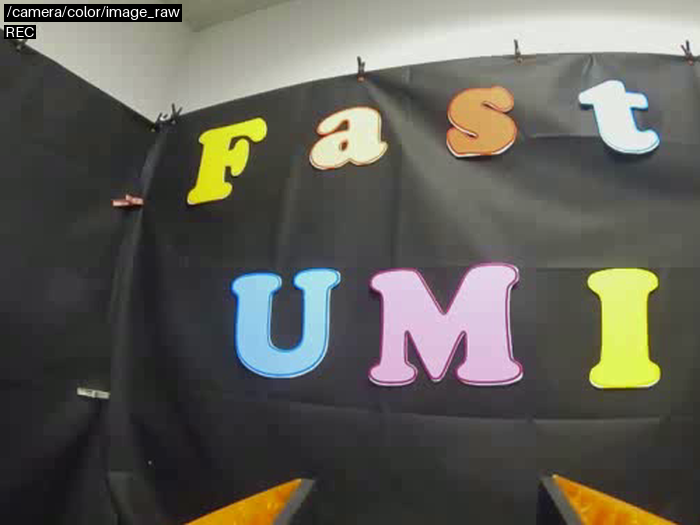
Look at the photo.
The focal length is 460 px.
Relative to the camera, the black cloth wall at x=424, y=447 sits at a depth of 89 cm.
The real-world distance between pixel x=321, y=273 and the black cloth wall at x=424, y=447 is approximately 54 cm.
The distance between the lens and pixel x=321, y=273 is 115 cm.
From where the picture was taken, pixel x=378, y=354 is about 101 cm away.
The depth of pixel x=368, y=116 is 131 cm.
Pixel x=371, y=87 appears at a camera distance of 137 cm.
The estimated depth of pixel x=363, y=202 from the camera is 119 cm.
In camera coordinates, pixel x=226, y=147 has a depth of 149 cm.
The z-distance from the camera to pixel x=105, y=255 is 142 cm.
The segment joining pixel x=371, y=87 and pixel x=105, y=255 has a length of 107 cm.
